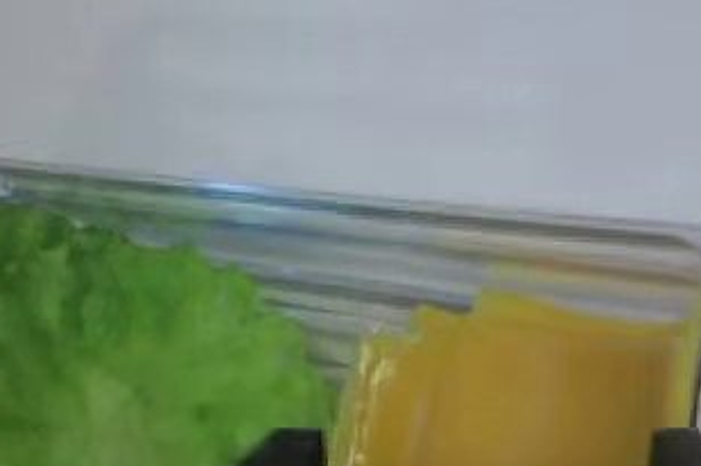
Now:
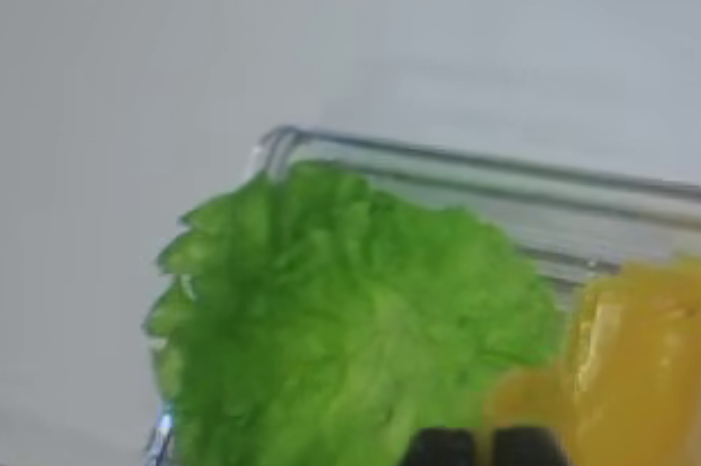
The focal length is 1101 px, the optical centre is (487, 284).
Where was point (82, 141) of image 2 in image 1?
out of view
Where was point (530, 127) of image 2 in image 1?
[317, 111]
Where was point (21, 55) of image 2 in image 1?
out of view
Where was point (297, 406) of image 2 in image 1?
out of view
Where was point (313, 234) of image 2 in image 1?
out of view
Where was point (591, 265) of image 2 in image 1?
[375, 313]
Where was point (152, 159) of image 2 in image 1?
out of view
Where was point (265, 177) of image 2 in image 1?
out of view
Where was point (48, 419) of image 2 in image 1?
out of view
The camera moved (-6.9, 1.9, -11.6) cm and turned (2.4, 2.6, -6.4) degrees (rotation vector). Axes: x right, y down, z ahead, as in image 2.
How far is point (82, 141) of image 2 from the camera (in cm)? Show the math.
Same point in image 1: out of view, so can't triangulate
Estimated depth ≈ 50.5 cm
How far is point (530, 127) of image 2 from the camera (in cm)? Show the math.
Same point in image 1: (317, 111)
Lens distortion: small
Corrected for the turn = (317, 111) rotated by (-2.4, -2.6, 6.4) degrees = (285, 136)
Disparity in x = 285 - 530 = -245 px
Pixels from centre = 285 - 487 = -202 px
Depth = (focal length × move right - pixels from centre × move ahead) / disparity = (1101 × (-6.9) - (-202) × (-11.6)) / (-245) = (-7596.9 - 2343.2) / (-245) = -9940.1 / (-245) = 40.6 cm
